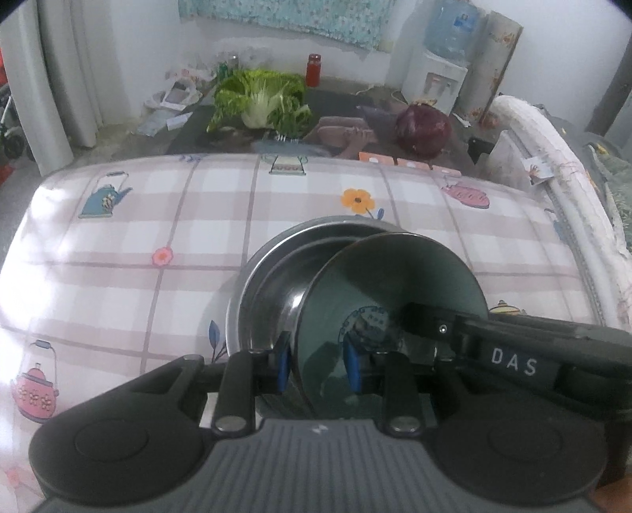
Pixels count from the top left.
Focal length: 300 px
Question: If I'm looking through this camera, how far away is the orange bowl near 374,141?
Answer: no orange bowl visible

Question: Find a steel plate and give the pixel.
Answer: 284,284

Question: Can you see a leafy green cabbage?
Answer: yes

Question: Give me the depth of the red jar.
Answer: ~1.416 m

